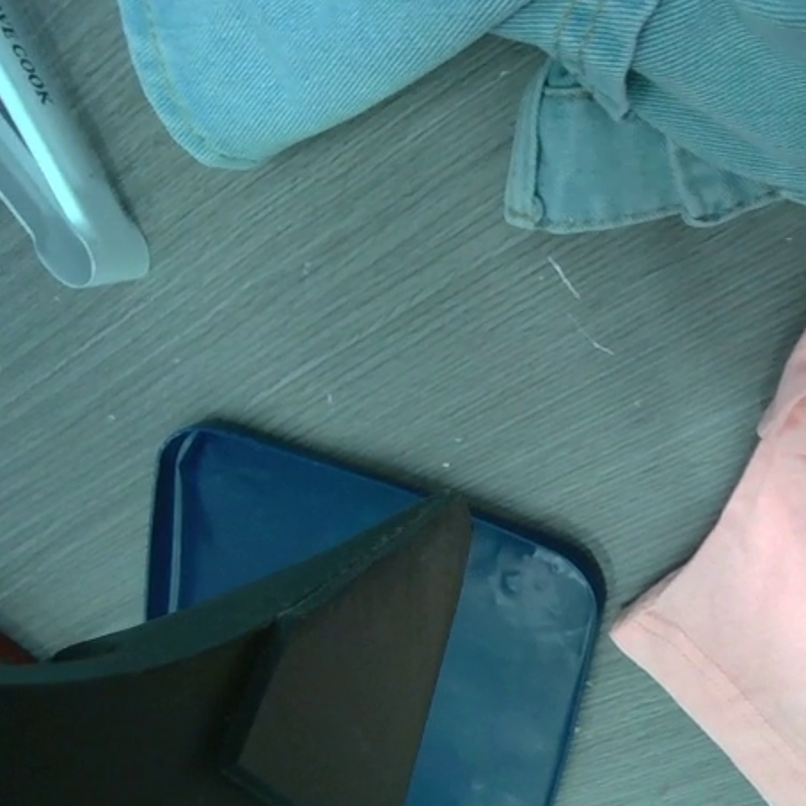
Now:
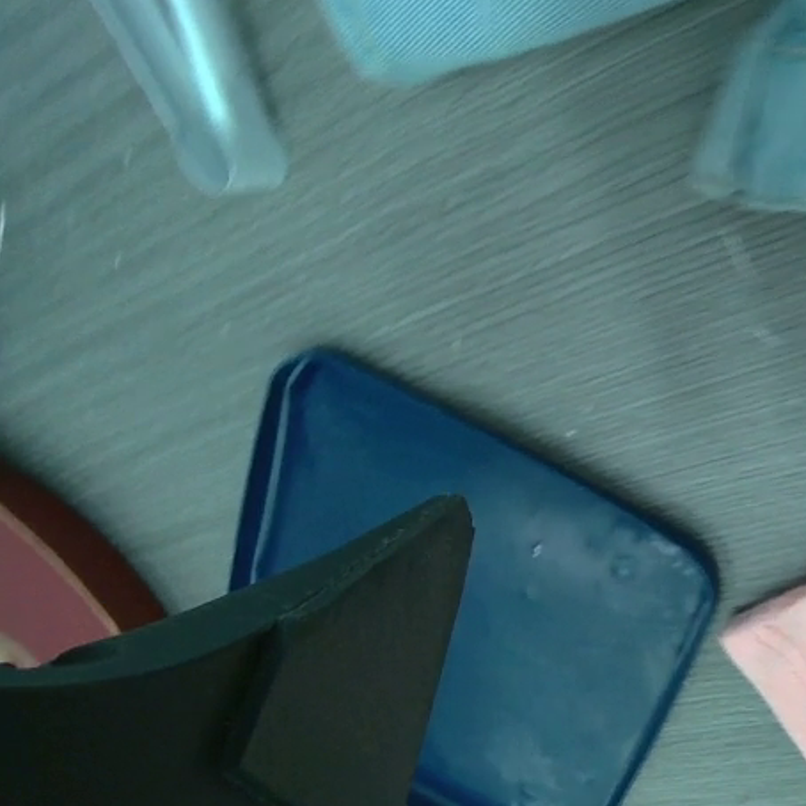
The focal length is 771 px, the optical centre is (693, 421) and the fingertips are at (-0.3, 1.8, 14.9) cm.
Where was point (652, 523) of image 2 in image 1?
[532, 537]
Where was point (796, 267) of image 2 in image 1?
[616, 282]
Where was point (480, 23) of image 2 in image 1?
[291, 105]
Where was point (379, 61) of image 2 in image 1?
[212, 146]
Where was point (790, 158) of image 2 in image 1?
[578, 185]
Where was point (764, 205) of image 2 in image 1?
[566, 229]
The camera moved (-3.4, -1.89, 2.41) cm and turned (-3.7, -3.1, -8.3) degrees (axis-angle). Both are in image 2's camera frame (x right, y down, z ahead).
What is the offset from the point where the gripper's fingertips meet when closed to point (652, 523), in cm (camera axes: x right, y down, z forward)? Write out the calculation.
Same point in image 1: (532, 537)
Lens distortion: small
With the camera's turn undone = (532, 537) rotated by (3.7, 3.1, 8.3) degrees = (565, 465)
Shift in x = 565 - 652 = -87 px
Pixels from centre = 565 - 693 = -128 px
Depth = (focal length * move right - pixels from centre * move ahead) / shift = (771 * (-3.4) - (-128) * 2.41) / (-87) = (-2621.4 - (-308.48)) / (-87) = -2312.92 / (-87) = 26.6 cm
Right of the camera = (x - centre x) * depth / focal length = (652 - 693) * 26.6 / 771 = -1.4 cm
Down from the camera = (y - centre y) * depth / focal length = (523 - 421) * 26.6 / 771 = 3.5 cm
Offset = (right, down, depth) - fingertips = (-1.4, 3.5, 26.6) - (-0.3, 1.8, 14.9) = (-1.1, 1.7, 11.7) cm
Between the fingers? no
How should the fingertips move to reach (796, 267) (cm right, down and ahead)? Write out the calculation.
Same point in image 1: (616, 282)
Lens distortion: small
With the camera's turn undone = (616, 282) rotated by (3.7, 3.1, 8.3) degrees = (682, 224)
Shift in x = 682 - 796 = -114 px
Pixels from centre = 682 - 693 = -11 px
Depth = (focal length * move right - pixels from centre * move ahead) / shift = (771 * (-3.4) - (-11) * 2.41) / (-114) = (-2621.4 - (-26.51)) / (-114) = -2594.89 / (-114) = 22.8 cm
Right of the camera = (x - centre x) * depth / focal length = (796 - 693) * 22.8 / 771 = 3.0 cm
Down from the camera = (y - centre y) * depth / focal length = (267 - 421) * 22.8 / 771 = -4.6 cm
Offset = (right, down, depth) - fingertips = (3.0, -4.6, 22.8) - (-0.3, 1.8, 14.9) = (3.3, -6.4, 7.9) cm
Between the fingers? no
